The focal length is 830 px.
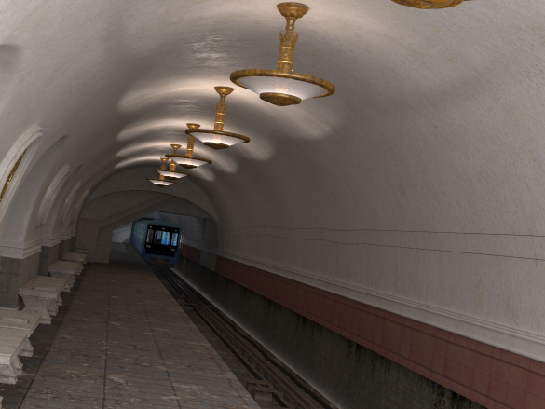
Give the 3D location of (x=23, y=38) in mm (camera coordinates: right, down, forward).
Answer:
(-1671, -1115, 5471)

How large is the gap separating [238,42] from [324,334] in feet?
26.6

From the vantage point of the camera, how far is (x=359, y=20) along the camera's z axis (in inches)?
312

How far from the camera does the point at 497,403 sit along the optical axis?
890 centimetres

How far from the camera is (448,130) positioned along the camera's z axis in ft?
29.7

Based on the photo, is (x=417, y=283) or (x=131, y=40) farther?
(x=417, y=283)

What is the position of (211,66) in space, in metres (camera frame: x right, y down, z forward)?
(-0.82, -1.84, 10.99)

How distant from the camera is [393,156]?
11040 millimetres

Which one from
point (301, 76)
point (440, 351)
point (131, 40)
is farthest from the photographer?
point (440, 351)

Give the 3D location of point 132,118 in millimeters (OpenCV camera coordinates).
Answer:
(-2550, -1565, 14962)

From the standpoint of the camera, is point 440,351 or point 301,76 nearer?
point 301,76

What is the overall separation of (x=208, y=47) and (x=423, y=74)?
8.82 ft

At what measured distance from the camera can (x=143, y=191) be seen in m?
32.3

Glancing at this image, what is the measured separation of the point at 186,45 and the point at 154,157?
17777mm

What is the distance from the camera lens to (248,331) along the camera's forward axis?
24267 millimetres

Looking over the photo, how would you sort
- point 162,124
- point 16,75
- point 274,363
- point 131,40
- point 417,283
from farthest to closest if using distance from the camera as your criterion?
point 274,363 > point 162,124 > point 417,283 > point 131,40 > point 16,75

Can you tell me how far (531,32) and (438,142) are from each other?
3.14 meters

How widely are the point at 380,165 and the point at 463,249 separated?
2.17 metres

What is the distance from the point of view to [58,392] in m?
8.04

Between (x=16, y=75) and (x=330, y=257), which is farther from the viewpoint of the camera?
(x=330, y=257)

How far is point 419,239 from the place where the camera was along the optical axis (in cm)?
1135

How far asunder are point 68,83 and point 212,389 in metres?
3.81

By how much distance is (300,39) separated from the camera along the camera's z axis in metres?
9.08
